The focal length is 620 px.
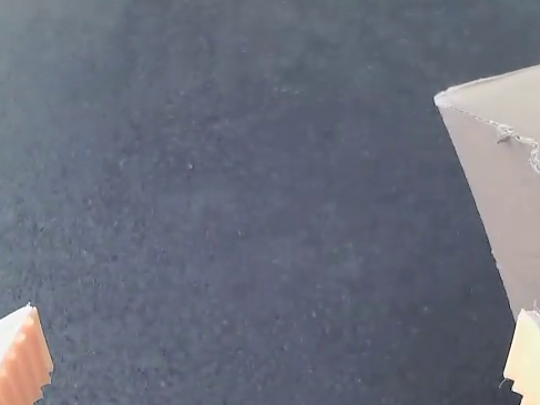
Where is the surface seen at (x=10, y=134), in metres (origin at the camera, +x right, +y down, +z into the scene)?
(-0.164, -0.044, 0.353)

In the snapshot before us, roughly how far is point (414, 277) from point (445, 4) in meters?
0.21

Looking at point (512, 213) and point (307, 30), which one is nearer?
point (512, 213)

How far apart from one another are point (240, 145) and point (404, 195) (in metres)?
0.09

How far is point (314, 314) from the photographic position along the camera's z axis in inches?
11.34

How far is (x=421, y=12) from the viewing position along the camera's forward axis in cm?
39.5

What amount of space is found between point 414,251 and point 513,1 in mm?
232

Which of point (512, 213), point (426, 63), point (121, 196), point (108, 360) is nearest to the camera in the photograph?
point (512, 213)

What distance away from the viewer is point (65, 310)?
292 mm

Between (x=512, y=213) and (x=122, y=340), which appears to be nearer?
(x=512, y=213)

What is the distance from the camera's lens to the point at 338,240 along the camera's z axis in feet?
1.01

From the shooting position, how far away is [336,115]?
349mm

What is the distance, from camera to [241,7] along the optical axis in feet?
1.32

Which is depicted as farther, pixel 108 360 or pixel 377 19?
pixel 377 19

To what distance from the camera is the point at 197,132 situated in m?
0.35

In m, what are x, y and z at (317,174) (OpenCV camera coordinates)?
(0.026, -0.015, 0.329)

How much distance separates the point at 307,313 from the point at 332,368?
0.03m

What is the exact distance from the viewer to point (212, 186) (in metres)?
0.33

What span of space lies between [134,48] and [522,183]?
283mm

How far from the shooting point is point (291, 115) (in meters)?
0.35

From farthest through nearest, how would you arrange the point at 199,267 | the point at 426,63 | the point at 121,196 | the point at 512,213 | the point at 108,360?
the point at 426,63 → the point at 121,196 → the point at 199,267 → the point at 108,360 → the point at 512,213

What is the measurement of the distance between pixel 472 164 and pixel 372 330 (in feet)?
0.41

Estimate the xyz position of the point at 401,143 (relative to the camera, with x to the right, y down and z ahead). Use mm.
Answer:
(74, -33, 338)
